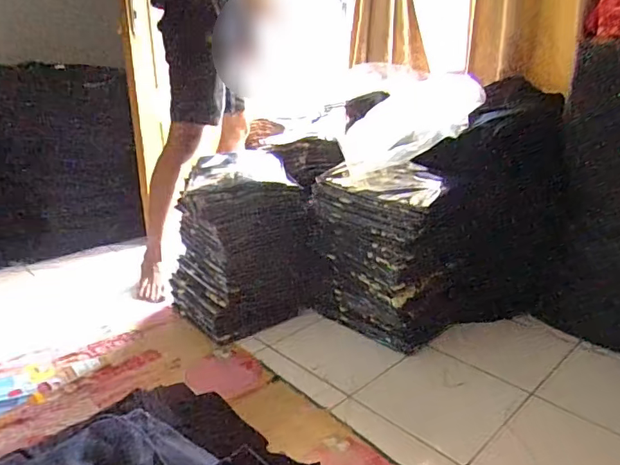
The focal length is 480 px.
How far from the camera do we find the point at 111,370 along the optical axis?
1.234 m

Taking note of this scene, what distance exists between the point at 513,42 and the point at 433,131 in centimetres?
42.3

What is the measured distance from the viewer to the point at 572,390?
107.4cm

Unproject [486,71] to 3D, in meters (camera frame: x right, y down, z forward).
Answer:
(0.555, -0.505, 1.482)

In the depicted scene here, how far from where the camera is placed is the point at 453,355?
1.204m

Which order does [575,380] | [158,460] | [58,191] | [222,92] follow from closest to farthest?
[158,460] → [575,380] → [222,92] → [58,191]

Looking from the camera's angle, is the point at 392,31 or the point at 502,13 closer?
the point at 502,13

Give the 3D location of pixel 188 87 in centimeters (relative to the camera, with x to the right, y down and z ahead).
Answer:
(-37.8, -45.4, 155.2)

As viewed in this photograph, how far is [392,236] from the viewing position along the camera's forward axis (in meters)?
1.158

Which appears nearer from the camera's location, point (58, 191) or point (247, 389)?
point (247, 389)

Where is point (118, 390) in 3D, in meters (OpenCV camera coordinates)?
(-0.438, 0.363, 1.150)

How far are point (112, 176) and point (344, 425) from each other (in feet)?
5.452

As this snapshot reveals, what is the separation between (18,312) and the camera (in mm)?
1528

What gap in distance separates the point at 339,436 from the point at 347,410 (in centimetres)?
9.0

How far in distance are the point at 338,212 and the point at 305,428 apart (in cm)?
53.5

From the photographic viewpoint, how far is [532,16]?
1275 millimetres

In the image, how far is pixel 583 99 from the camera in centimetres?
108.9

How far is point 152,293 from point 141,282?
0.277ft

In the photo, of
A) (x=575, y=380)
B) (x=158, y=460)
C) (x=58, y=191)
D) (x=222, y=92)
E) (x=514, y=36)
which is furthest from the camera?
(x=58, y=191)

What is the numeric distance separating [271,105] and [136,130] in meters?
1.113

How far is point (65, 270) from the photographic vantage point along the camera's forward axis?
180.8cm

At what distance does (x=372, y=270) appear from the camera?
1.206 metres

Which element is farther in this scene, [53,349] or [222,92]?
[222,92]
